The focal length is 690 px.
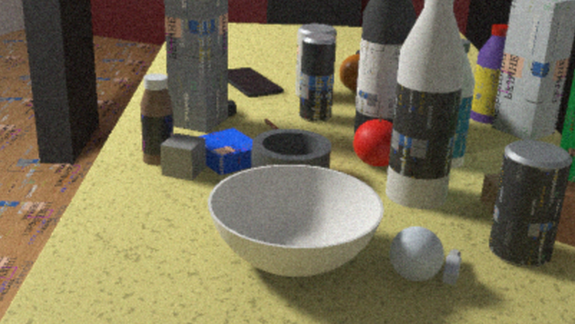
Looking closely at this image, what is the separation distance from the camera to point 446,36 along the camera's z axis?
76.9 cm

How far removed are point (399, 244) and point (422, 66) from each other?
212 millimetres

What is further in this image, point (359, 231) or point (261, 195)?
point (261, 195)

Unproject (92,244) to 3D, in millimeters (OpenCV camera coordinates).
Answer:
(-210, 88, 746)

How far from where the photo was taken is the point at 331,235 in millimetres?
766

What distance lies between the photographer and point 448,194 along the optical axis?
0.886 meters

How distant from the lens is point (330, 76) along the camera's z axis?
1.070m

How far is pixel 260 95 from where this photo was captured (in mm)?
1197

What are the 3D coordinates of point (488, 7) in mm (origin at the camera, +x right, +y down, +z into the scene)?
(793, -610, 2715)

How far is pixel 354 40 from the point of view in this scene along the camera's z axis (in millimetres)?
1574

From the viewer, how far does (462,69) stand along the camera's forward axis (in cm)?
78.9

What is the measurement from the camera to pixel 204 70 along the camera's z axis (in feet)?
3.281

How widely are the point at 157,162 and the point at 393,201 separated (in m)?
0.318

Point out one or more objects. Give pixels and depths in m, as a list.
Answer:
- bottle (385, 35): 0.963 m
- block (182, 156): 0.883 m
- can (317, 76): 1.061 m

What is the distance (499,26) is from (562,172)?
453 millimetres

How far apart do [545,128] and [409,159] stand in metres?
0.355
